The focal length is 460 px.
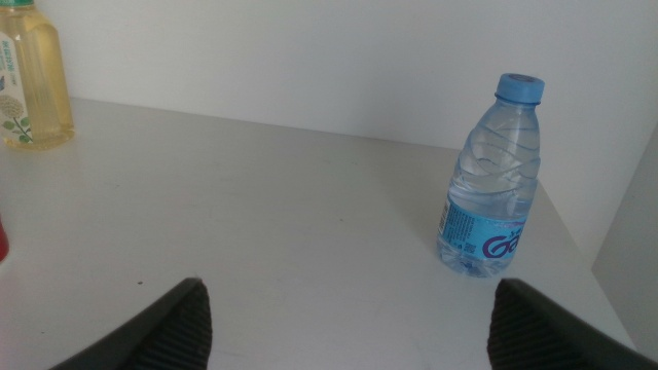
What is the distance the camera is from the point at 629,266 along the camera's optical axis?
0.585 metres

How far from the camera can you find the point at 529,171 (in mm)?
344

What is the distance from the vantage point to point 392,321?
0.338 metres

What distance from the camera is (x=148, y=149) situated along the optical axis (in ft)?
1.810

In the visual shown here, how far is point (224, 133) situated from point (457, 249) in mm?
360

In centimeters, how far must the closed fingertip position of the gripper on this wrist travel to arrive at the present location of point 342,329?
21.8

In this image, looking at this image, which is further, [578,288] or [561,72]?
[561,72]

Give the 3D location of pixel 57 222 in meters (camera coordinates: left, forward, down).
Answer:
(0.230, 0.405, 0.031)

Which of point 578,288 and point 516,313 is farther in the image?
point 578,288

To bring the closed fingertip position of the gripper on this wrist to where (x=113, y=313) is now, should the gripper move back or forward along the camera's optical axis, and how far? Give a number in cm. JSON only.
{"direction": "forward", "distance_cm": 19.9}

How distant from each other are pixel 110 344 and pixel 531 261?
412mm

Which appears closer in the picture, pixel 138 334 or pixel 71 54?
pixel 138 334

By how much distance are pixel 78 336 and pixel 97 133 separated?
35.0 cm

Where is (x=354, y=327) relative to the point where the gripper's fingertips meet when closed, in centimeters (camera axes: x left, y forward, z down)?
(-1.5, 21.0, 6.7)

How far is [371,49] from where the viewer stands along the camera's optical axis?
587 millimetres

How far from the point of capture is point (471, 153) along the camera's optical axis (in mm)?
357

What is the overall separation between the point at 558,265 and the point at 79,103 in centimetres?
63.5

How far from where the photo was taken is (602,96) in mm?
574

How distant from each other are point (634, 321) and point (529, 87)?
0.406 metres

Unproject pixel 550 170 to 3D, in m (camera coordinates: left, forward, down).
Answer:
(-0.309, 0.633, -0.023)

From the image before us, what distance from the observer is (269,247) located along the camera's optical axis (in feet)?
1.319

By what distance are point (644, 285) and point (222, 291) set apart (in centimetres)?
50.3

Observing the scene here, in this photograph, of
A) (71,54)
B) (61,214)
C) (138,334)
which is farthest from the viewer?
(71,54)

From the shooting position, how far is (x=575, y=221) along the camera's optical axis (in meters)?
0.665

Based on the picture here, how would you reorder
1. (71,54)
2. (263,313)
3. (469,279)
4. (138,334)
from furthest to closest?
(71,54)
(469,279)
(263,313)
(138,334)

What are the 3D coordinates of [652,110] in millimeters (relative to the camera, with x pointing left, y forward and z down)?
(-407, 573, -95)

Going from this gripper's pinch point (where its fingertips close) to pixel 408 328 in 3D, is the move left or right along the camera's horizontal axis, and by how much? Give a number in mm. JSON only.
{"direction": "right", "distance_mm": 54}
